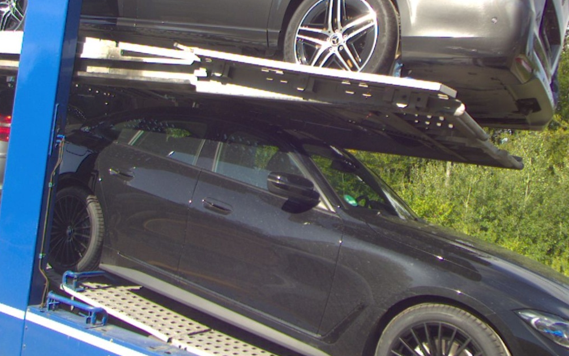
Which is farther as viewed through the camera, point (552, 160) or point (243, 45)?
point (552, 160)

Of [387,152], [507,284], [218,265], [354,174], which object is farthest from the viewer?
[387,152]

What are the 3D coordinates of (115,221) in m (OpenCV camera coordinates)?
(-1.21, 0.31, 4.01)

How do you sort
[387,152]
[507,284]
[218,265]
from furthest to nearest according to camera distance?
[387,152], [218,265], [507,284]

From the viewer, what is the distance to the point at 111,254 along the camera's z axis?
4.00 m

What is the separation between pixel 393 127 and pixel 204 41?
157 cm

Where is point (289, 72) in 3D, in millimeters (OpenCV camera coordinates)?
(26, -566, 3162)

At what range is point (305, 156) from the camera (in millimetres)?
3323

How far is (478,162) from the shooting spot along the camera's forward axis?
468cm

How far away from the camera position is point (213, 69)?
3411 mm

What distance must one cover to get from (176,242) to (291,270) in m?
0.91

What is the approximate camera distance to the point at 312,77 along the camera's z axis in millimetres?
3090

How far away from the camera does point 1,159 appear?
4.85 metres

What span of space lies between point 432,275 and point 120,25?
2713 mm

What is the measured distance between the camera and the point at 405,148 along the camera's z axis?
4.99 meters

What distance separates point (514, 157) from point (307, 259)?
1.81 meters

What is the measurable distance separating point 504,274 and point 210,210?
1723 millimetres

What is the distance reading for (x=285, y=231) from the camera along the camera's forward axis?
3.04 meters

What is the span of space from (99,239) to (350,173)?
2009 mm

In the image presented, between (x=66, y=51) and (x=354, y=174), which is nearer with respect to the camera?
(x=354, y=174)

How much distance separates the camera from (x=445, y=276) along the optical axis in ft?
8.83

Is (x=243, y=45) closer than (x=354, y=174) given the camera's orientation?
No

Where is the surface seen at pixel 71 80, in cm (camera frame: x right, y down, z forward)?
(-143, -63, 376)
